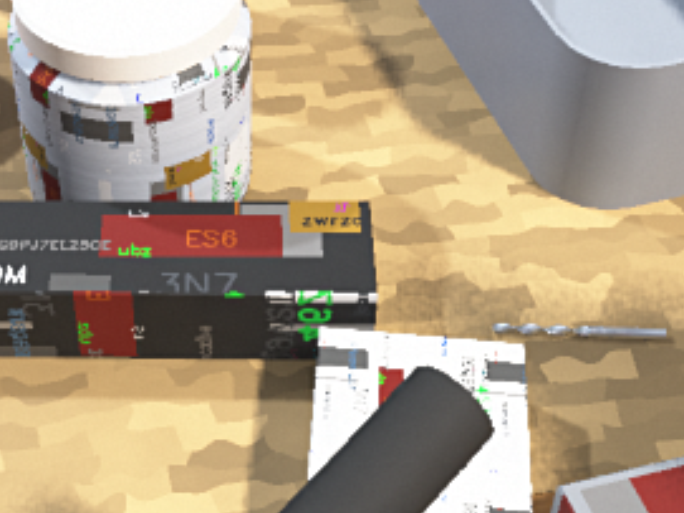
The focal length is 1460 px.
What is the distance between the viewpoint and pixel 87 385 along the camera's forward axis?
496 millimetres

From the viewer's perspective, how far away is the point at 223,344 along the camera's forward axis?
0.500 meters

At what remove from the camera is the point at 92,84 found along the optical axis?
0.475 metres

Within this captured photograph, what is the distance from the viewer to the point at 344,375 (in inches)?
18.49

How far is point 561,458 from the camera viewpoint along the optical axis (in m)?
0.488
